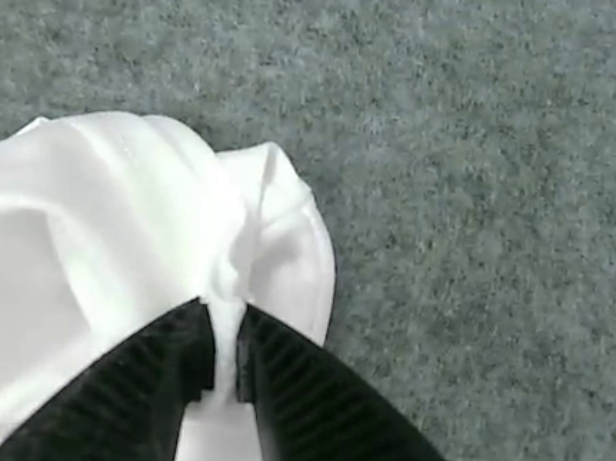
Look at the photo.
**Question:** Could you estimate how far pixel (x=270, y=280) is from the camera?
**Answer:** 150 mm

**Question:** Which one's further back, pixel (x=483, y=181) or pixel (x=243, y=177)?
**Answer:** pixel (x=483, y=181)

**Question:** Measure the straight-line distance from pixel (x=270, y=280) to pixel (x=458, y=6).
**Answer:** 100 mm

